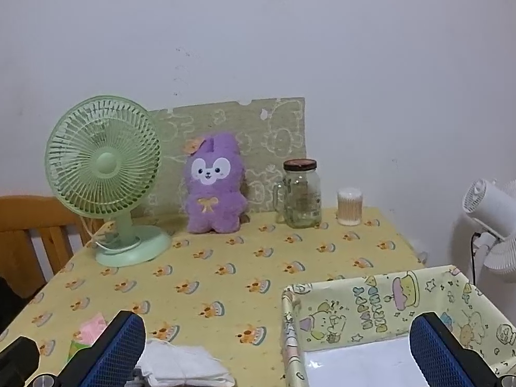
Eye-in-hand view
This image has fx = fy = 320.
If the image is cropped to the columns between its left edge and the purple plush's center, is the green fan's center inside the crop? yes
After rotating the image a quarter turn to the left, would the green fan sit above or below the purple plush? below
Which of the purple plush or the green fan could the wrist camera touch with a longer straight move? the purple plush
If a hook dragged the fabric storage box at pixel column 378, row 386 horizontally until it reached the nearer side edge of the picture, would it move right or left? right
